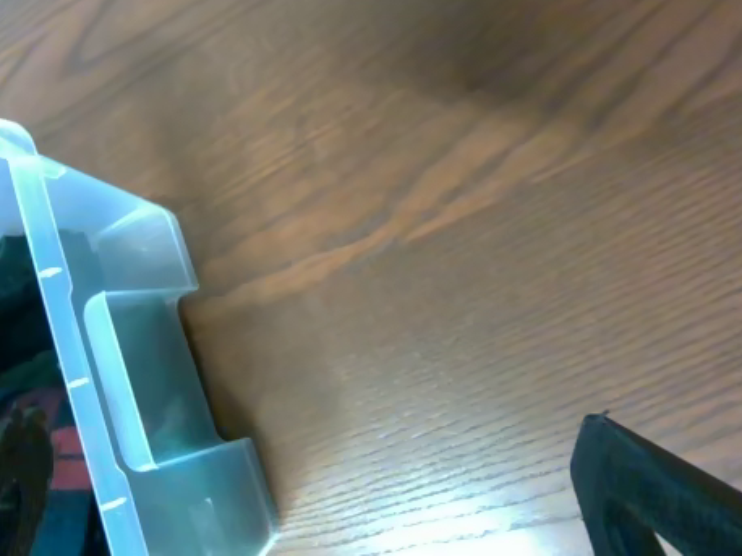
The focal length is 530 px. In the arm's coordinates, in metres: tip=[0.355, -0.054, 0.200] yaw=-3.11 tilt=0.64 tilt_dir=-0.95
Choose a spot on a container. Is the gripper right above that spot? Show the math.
Container: pixel (182, 496)
Where the gripper would land: (460, 359)
Error right in the image ~ -0.114 m
Error up in the image ~ -0.059 m
Image right, in the arm's axes = (cos(yaw), sin(yaw)) = (cos(-3.11), sin(-3.11)) = (-1.000, -0.032)
Image up, in the arm's axes = (-sin(yaw), cos(yaw)) = (0.032, -1.000)
Move = error right * image right + error up * image up = -0.114 * (-1.000, -0.032) + (-0.059) * (0.032, -1.000) = (0.112, 0.063) m
Goal = tip + move = (0.355, -0.054) + (0.112, 0.063) = (0.467, 0.009) m
Length of the move = sqrt(0.112**2 + 0.063**2) = 0.129 m
Lined up (within 0.02 m)? 0.129 >= 0.02, so no
